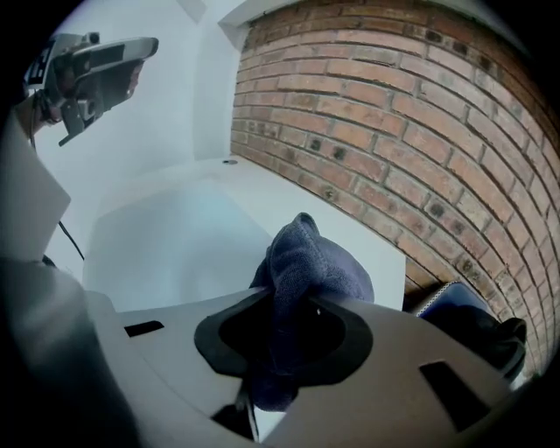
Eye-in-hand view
pixel (399,177) range from camera (metres): 0.250
pixel (387,265)/pixel (241,283) farther from lens: pixel (387,265)
farther from lens, pixel (190,238) or pixel (238,189): pixel (238,189)
depth of pixel (227,270) (metres): 0.183
measured distance pixel (238,189) to pixel (387,265) (metres): 0.434
pixel (339,157) depth from viewpoint (metres): 0.330
